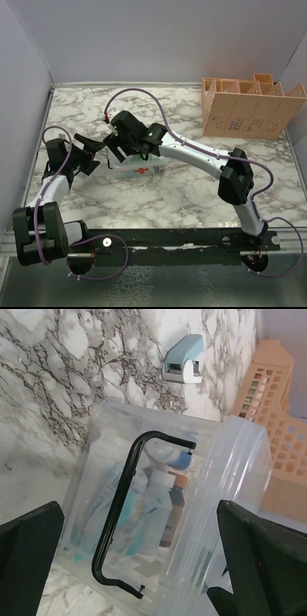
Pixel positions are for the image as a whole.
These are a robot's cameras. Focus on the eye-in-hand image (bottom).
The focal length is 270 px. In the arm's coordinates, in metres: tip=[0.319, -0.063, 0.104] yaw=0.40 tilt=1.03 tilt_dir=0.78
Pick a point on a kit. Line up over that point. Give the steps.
Kit: at (156, 510)
Spot straight below the gripper: (33, 463)
Offset right in the picture ≈ 0.081 m
Offset up in the picture ≈ -0.076 m
Picture right, in the arm's axes = (cos(yaw), sin(yaw)) = (cos(0.40), sin(0.40)) = (0.921, 0.389)
Picture up, in the arm's axes = (-sin(yaw), cos(yaw)) = (-0.389, 0.921)
Move = offset right × picture right + offset up × picture up = 0.081 × (0.921, 0.389) + (-0.076) × (-0.389, 0.921) = (0.104, -0.038) m
Goal = tip + move = (0.319, -0.063) + (0.104, -0.038) = (0.423, -0.101) m
Length of the move = √(0.104² + (-0.038)²) = 0.111 m
Lined up before the move (within 0.02 m)? 0.111 ≥ 0.02, so no
